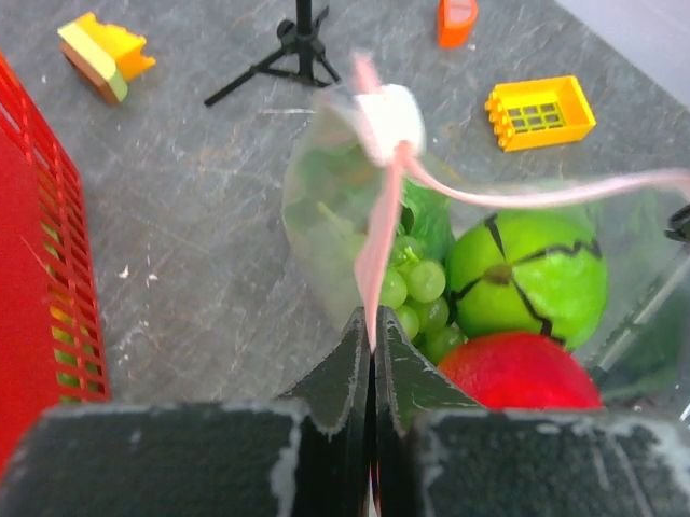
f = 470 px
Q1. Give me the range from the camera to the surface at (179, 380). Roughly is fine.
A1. About 403 mm

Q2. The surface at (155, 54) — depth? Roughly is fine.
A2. About 515 mm

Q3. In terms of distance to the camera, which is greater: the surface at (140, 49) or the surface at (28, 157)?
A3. The surface at (140, 49)

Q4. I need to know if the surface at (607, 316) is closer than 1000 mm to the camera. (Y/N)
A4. Y

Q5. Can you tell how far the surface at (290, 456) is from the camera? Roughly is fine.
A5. About 33 mm

